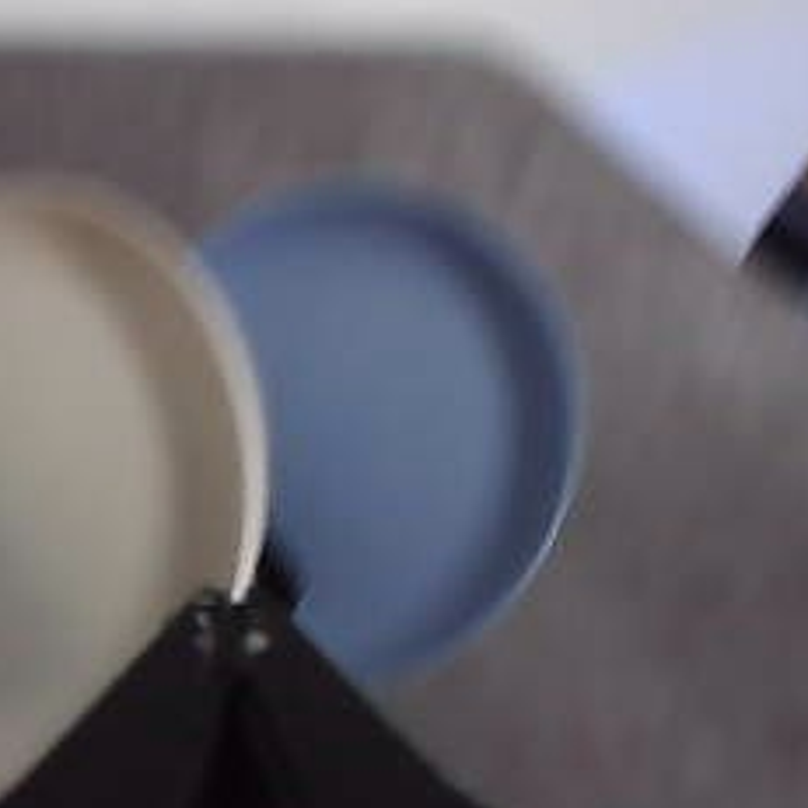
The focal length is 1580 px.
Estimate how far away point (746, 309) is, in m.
1.005
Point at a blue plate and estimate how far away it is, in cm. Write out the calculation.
Position in the image: (407, 337)
Opposite edges: (357, 178), (470, 633)
Span in the image = √((470 − 357)² + (633 − 178)²) = 469 px
Actual span ≈ 18.5 cm
Distance = focal length × actual span ÷ span in the image = 1580 × 18.5 ÷ 469 = 62.3 cm
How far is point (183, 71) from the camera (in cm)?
98.3
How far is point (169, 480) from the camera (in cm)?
48.5
